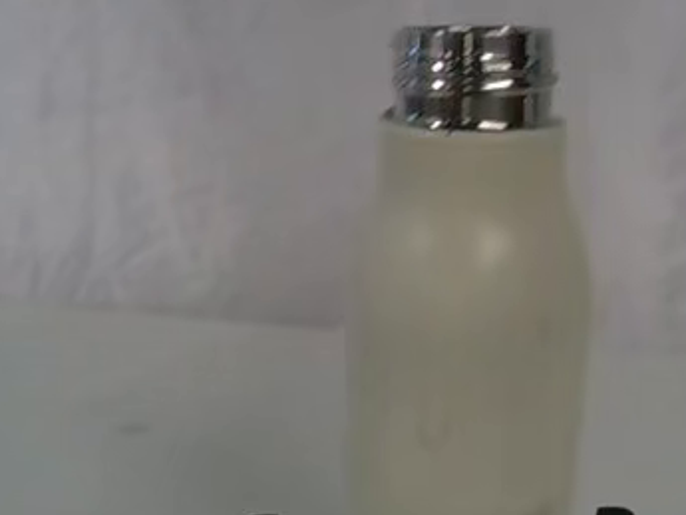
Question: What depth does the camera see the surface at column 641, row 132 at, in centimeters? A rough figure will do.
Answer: Approx. 54 centimeters

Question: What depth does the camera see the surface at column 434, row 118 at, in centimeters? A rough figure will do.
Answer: Approx. 19 centimeters

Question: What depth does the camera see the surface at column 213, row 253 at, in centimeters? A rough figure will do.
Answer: Approx. 66 centimeters

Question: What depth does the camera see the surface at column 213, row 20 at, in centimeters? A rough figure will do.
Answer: Approx. 60 centimeters

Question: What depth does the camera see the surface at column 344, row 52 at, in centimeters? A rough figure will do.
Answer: Approx. 58 centimeters

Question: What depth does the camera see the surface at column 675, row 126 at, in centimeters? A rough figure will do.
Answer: Approx. 54 centimeters

